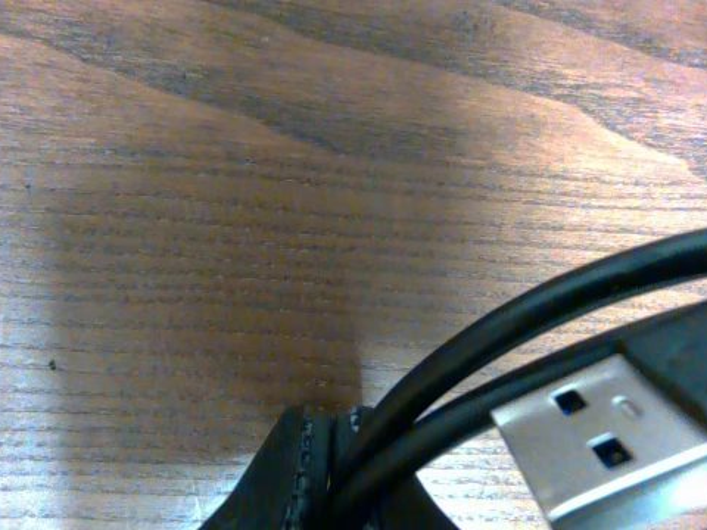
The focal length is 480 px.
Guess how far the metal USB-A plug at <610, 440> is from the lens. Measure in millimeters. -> About 58 millimeters
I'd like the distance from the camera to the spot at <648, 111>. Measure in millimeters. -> About 105 millimeters
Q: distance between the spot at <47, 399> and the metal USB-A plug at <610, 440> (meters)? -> About 0.094 meters
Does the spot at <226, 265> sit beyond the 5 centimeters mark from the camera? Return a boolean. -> True
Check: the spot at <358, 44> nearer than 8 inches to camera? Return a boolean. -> True
